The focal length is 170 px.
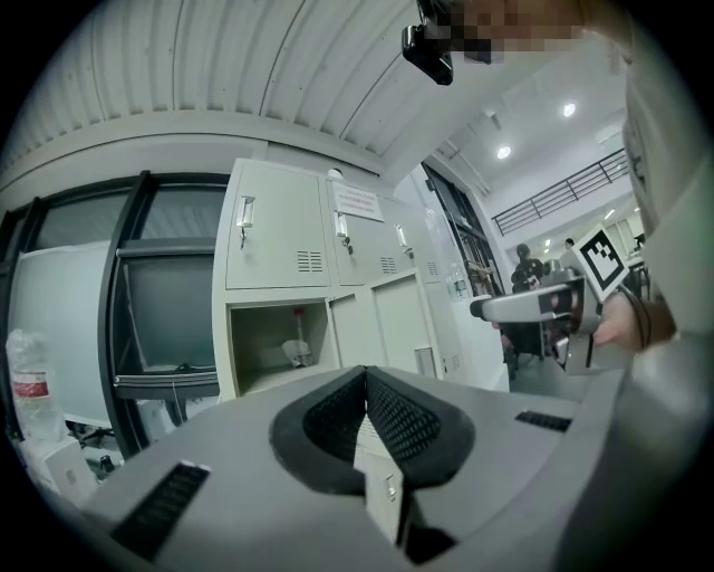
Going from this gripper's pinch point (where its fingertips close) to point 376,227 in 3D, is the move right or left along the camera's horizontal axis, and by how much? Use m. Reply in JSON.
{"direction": "right", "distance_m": 0.060}

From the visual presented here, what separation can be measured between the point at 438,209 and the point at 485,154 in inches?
162.88

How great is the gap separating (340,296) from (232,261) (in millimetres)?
279

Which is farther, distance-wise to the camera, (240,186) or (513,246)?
(513,246)

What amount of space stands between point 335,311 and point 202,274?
106.6 centimetres

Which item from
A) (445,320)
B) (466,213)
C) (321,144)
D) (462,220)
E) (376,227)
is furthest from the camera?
(466,213)

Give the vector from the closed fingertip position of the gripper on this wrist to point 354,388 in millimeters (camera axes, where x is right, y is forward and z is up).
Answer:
(-11, -19, -8)

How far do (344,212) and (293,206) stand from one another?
6.99 inches

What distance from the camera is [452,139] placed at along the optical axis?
319.9 centimetres

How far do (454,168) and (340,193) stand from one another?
5562 millimetres

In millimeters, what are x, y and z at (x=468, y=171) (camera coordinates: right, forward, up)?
(3454, 4193, 3636)

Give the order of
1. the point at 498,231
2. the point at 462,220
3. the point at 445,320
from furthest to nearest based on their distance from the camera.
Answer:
the point at 498,231 → the point at 462,220 → the point at 445,320

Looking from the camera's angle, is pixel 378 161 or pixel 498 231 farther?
pixel 498 231

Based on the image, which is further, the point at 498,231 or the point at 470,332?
the point at 498,231

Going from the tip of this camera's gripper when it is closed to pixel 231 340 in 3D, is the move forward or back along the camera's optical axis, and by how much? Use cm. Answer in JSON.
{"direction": "forward", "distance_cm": 20.3}

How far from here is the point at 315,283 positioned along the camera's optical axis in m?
0.442

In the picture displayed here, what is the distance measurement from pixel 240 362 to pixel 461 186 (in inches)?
256.02

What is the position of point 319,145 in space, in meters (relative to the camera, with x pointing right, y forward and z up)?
(-0.328, 1.148, 1.168)

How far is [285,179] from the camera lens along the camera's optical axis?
478 millimetres

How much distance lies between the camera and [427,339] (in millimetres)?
293

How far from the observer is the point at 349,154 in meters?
1.295

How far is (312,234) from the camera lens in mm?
479

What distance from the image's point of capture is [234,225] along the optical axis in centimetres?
36.5

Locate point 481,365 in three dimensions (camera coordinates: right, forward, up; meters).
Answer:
(0.625, 0.704, -0.409)

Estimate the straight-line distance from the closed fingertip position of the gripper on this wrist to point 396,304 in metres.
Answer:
0.239

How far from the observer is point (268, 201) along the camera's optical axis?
0.430 m

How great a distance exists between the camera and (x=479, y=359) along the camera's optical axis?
0.702 metres
